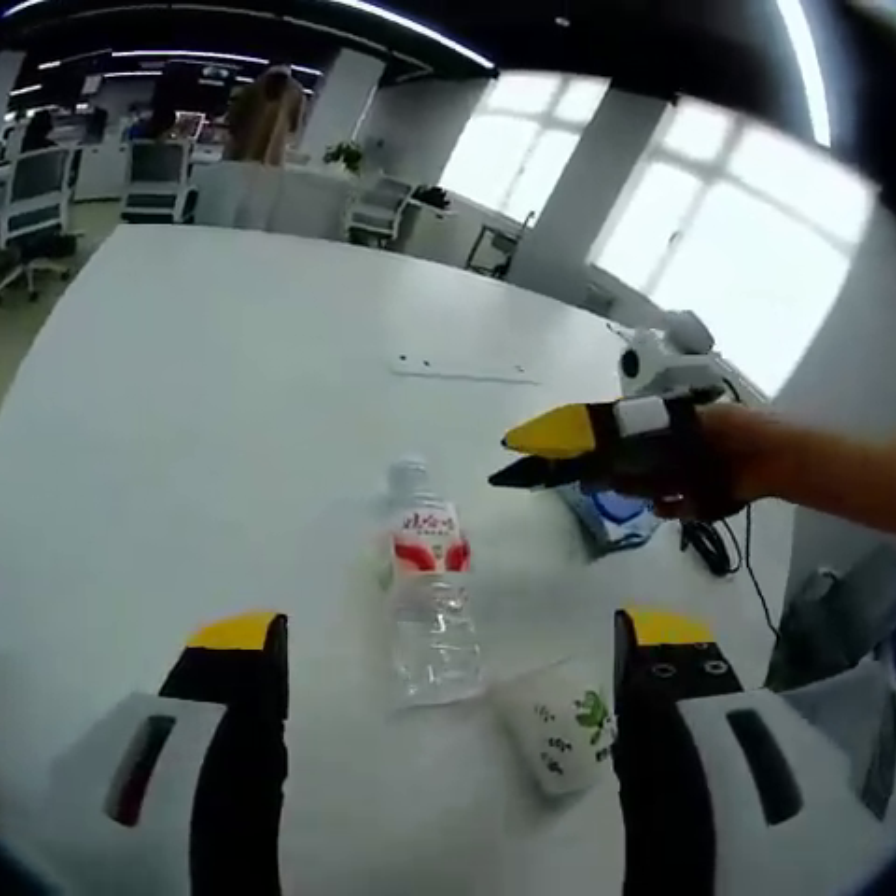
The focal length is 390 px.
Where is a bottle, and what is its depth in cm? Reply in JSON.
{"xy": [434, 639], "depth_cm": 19.1}
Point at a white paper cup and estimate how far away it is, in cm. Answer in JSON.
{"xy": [555, 708], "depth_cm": 16.6}
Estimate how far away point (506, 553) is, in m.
0.320
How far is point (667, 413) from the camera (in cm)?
21.9
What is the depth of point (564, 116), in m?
2.627
